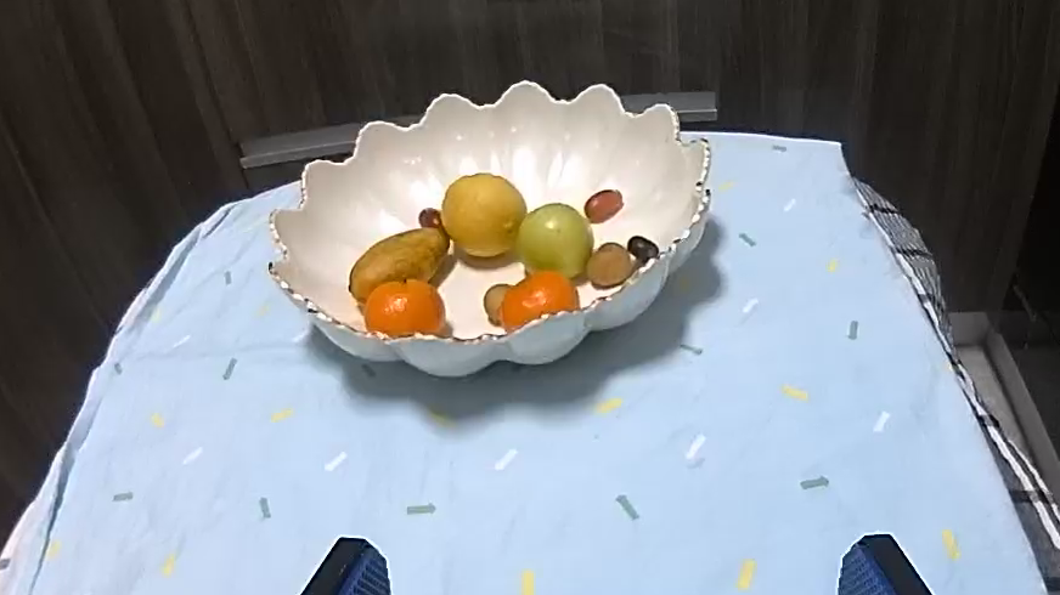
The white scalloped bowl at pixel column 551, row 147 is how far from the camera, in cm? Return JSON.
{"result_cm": 55.8}

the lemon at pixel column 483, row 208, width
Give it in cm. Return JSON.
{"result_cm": 5.3}

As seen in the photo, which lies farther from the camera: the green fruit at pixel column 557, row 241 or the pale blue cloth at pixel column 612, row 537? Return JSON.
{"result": "green fruit"}

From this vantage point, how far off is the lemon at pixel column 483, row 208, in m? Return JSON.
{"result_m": 0.466}

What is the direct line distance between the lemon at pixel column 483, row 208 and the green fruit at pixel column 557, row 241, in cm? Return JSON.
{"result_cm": 5.5}

